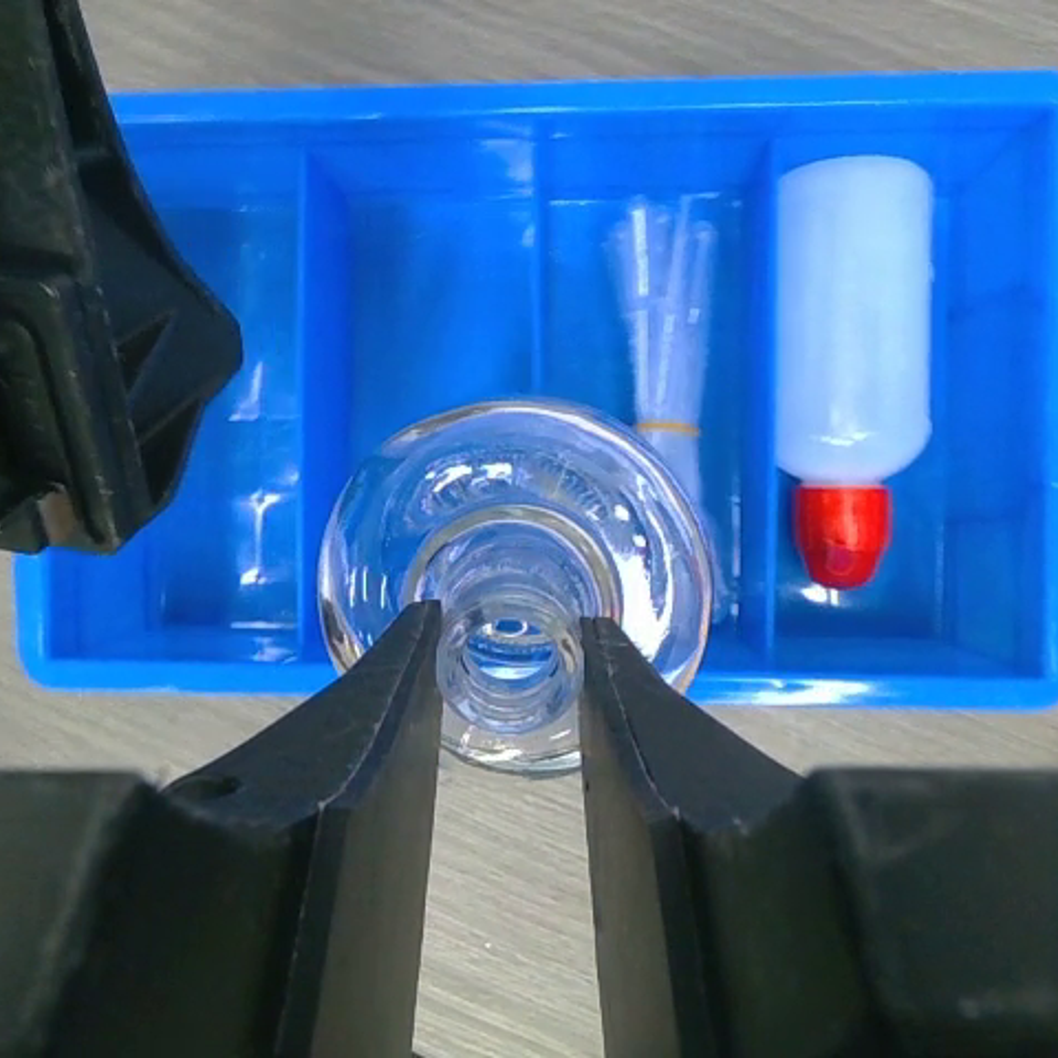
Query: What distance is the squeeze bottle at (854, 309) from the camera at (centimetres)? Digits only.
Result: 29.6
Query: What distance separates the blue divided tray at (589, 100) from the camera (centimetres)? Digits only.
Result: 27.3
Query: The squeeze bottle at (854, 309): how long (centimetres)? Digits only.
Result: 15.2
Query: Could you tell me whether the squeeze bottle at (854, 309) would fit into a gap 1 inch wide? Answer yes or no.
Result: no
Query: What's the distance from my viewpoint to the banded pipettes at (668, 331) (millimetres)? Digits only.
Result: 326
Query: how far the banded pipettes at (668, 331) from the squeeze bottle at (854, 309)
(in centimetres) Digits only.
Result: 6.6
